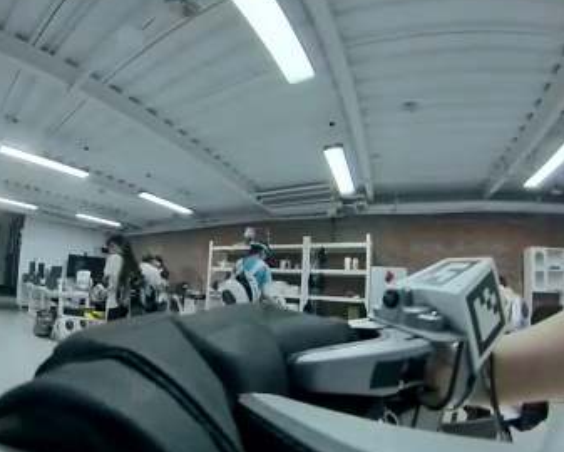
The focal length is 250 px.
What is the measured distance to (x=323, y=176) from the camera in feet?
13.393

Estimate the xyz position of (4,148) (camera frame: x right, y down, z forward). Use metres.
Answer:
(-2.934, -1.054, 1.743)

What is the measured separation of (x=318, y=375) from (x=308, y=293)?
4.050 metres

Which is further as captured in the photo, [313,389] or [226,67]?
[226,67]

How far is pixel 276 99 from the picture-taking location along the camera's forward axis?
2440 mm

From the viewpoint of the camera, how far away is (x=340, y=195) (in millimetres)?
4274

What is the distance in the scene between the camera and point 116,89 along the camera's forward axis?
78.48 inches

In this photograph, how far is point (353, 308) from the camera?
382.5 cm

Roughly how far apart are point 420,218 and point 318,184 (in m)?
1.805

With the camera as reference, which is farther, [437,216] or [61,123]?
[437,216]

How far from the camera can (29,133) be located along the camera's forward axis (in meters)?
2.174

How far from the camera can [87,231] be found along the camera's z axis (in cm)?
390.0

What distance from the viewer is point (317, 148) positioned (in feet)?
10.887

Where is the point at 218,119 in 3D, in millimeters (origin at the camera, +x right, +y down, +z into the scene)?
(-656, -1192, 2687)

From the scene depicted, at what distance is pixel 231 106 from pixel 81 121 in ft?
5.690

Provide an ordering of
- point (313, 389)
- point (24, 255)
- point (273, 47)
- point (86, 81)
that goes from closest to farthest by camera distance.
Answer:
point (313, 389), point (273, 47), point (86, 81), point (24, 255)

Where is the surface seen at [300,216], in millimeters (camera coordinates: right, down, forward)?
(334, -169, 4674)

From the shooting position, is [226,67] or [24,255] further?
[24,255]

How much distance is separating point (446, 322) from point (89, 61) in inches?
104.58

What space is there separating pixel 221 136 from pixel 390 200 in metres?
2.882

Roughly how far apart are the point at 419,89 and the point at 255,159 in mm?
2166

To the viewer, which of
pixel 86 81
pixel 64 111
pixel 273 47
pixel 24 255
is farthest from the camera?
pixel 24 255

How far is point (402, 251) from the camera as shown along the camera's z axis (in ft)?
13.569
